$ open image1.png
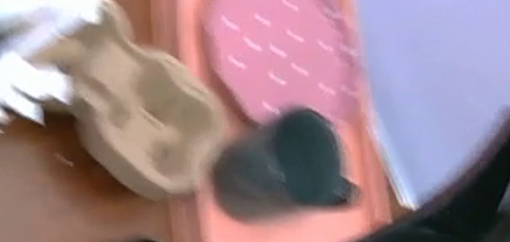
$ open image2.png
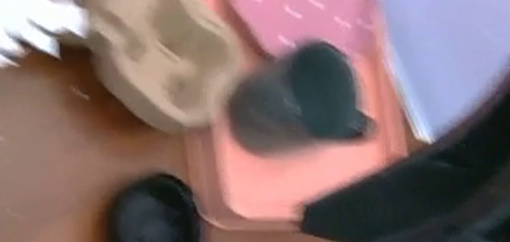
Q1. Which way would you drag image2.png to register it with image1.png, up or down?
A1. down

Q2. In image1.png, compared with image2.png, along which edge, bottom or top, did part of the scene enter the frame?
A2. top

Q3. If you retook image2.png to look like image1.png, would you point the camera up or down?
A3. up

